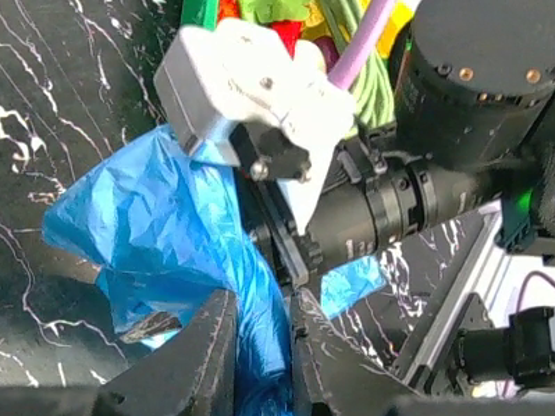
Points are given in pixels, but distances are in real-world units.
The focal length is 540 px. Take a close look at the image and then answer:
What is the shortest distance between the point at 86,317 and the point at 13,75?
169 millimetres

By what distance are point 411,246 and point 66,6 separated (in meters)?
0.459

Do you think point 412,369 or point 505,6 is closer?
point 505,6

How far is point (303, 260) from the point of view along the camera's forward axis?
0.700ft

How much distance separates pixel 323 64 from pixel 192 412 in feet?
1.606

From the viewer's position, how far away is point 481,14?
7.63 inches

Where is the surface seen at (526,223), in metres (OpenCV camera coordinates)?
(0.113, 0.007, 0.247)

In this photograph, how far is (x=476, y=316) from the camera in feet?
2.350

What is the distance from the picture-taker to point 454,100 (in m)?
0.194

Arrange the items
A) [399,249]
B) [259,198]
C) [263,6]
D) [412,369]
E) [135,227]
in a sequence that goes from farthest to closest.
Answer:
[399,249] → [412,369] → [263,6] → [259,198] → [135,227]

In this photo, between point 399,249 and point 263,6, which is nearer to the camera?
point 263,6

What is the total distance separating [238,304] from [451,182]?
0.477ft

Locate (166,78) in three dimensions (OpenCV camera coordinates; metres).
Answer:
(-0.037, -0.043, 0.180)

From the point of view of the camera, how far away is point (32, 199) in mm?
347

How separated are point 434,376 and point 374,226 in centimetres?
43.4

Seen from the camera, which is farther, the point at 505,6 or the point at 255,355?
the point at 505,6

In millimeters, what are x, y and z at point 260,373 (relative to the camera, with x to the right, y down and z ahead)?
(-4, 39, 126)

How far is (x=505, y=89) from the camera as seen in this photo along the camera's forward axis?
183mm

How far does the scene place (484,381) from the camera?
66.6 centimetres

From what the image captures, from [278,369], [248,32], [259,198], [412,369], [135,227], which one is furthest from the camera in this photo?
[412,369]

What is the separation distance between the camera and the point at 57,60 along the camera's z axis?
388 mm

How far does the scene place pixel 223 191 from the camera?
0.167 m
